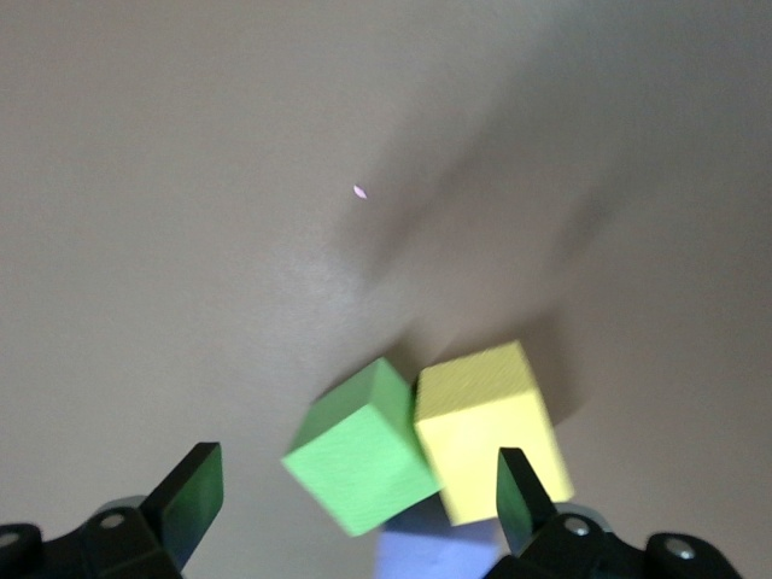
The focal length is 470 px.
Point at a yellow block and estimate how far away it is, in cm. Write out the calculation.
Pixel: (480, 404)
Edges: (428, 457), (548, 416)
Apparent size = √((548 − 428)² + (457 − 416)²) = 127 px
Real size ≈ 6.2 cm
Depth = focal length × real size ÷ apparent size = 470 × 6.2 ÷ 127 = 22.9 cm
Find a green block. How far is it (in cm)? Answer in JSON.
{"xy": [355, 455], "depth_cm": 23.9}
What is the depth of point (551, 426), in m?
0.286
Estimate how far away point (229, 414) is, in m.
0.305
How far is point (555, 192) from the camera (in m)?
0.248
